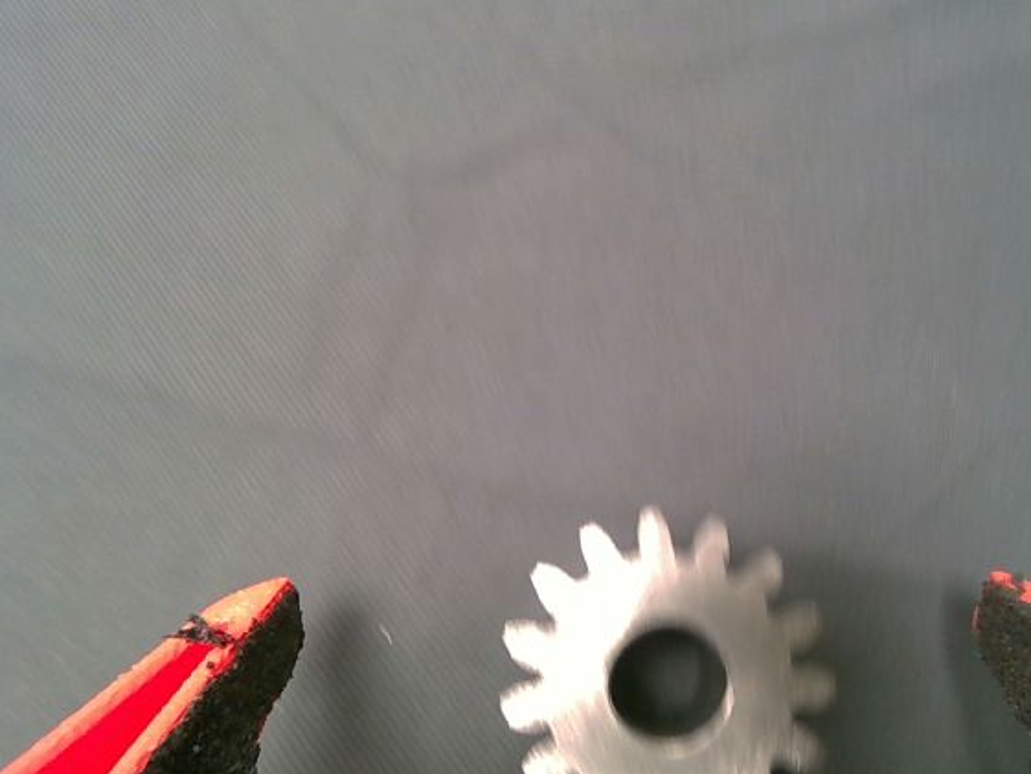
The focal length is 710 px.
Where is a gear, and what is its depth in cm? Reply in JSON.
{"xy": [710, 771], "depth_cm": 9.1}
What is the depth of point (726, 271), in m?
0.12
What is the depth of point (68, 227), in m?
0.13
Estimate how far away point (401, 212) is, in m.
0.13
